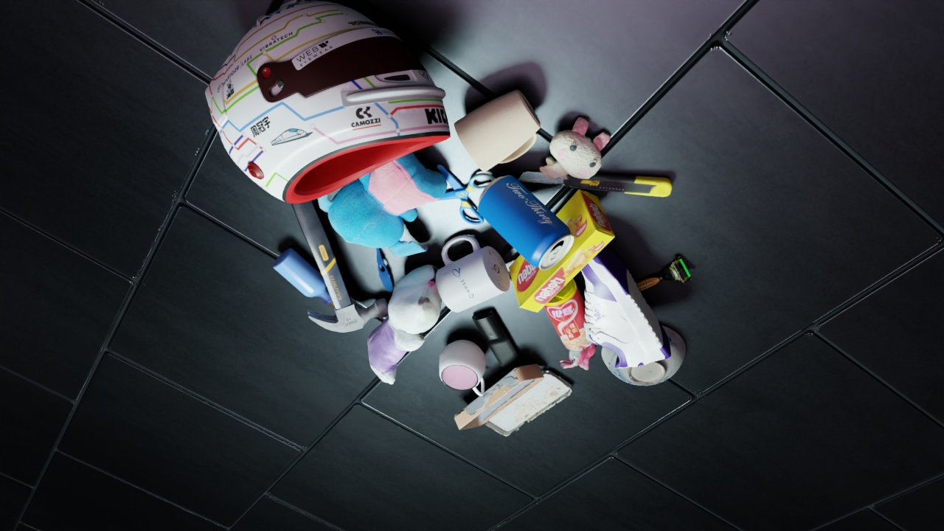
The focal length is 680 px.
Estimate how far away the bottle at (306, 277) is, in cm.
122.8
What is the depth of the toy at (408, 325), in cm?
119.5
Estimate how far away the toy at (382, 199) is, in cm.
107.4
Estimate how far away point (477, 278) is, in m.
1.107
